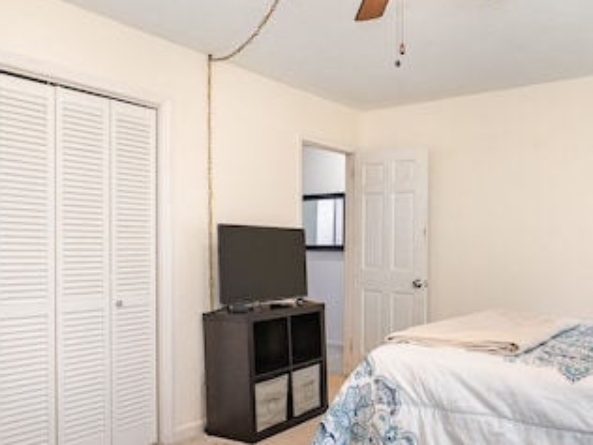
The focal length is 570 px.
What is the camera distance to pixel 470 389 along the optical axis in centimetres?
192

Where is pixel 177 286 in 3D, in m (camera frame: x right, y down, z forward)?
(-0.73, 0.41, 3.66)

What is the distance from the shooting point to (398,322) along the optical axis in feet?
15.7

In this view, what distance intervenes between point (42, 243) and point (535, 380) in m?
2.49

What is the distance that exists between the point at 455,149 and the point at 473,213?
56 centimetres

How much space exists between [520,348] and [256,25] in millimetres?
2309

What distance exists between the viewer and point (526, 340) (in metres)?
2.22

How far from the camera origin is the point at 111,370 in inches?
131

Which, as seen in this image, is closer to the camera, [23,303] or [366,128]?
[23,303]

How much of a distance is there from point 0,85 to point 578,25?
3.03 metres

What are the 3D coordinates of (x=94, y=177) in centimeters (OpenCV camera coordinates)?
(-110, -23, 332)

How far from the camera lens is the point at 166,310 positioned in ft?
11.7

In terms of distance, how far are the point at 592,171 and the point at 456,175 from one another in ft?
3.50

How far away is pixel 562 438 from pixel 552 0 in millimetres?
2188

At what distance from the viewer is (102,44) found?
3361 mm

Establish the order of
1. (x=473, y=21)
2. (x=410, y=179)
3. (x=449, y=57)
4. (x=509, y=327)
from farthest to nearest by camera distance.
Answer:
(x=410, y=179), (x=449, y=57), (x=473, y=21), (x=509, y=327)

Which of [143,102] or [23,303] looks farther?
[143,102]

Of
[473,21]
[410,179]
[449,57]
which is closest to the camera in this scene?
[473,21]

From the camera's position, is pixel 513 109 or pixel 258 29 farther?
pixel 513 109

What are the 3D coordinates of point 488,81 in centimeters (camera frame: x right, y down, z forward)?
(146, -104, 425)

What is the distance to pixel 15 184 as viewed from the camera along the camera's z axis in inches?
117

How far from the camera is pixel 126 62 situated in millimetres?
3475

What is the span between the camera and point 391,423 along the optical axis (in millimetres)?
2062
